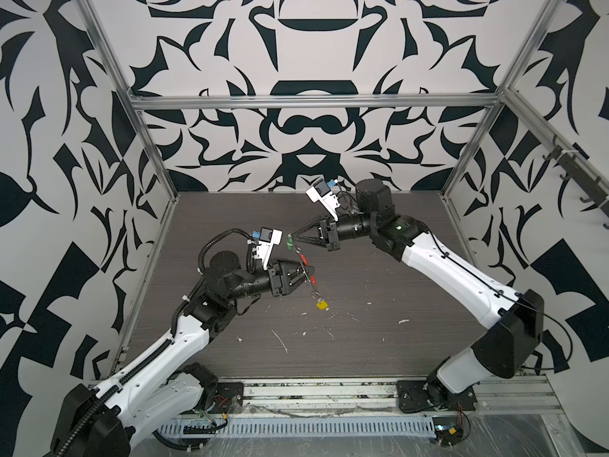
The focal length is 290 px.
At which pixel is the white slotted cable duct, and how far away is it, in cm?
(414, 423), 71.8 cm
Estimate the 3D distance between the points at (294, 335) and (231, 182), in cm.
69.2
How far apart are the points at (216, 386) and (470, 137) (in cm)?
115.6
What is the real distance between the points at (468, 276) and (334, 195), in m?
0.293
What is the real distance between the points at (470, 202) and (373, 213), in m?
0.740
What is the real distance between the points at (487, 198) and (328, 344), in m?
0.750
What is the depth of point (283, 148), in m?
1.110
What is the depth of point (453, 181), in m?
1.201
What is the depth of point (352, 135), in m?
1.076
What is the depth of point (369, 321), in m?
0.887
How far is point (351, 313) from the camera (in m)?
0.903
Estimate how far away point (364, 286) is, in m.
0.960
